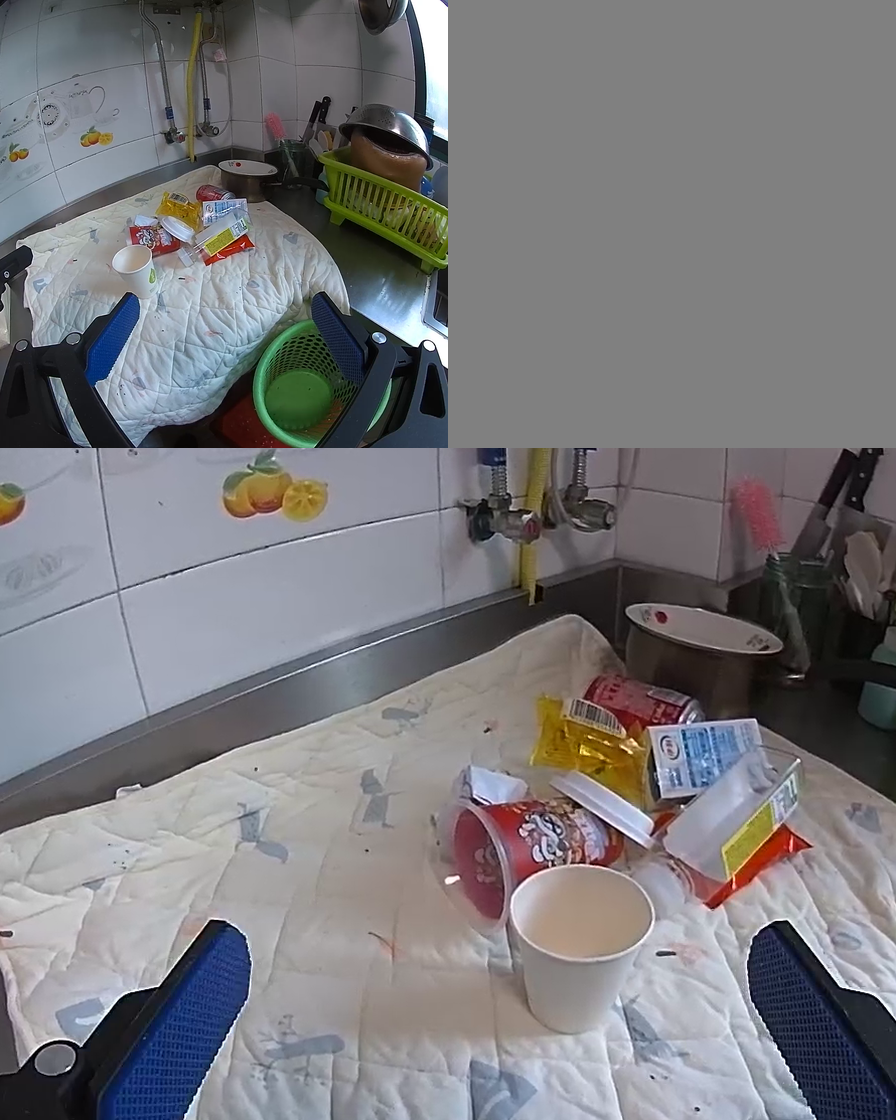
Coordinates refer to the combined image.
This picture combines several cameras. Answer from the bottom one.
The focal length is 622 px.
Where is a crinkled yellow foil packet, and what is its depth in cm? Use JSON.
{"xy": [585, 742], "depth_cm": 47.0}
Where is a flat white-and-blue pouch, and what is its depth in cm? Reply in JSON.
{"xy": [699, 756], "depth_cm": 50.3}
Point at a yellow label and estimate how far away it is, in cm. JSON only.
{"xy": [750, 838], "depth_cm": 41.7}
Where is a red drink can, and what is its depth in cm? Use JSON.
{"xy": [640, 704], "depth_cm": 56.8}
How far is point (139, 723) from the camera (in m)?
0.44
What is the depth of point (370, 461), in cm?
51.2
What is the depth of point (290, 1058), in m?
0.31
